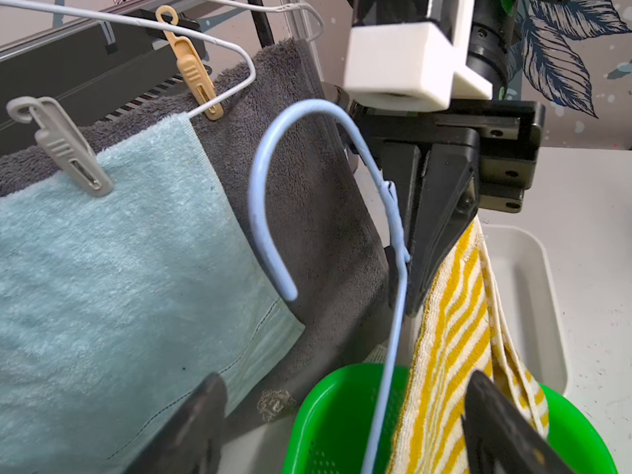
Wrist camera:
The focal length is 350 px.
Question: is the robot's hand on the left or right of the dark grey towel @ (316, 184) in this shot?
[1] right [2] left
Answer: 1

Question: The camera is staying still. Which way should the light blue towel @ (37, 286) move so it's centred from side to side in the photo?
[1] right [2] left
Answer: 1

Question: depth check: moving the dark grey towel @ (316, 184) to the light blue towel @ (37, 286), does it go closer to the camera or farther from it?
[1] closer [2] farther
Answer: 1

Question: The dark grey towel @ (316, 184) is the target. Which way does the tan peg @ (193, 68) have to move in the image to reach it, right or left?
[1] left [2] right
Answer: 2

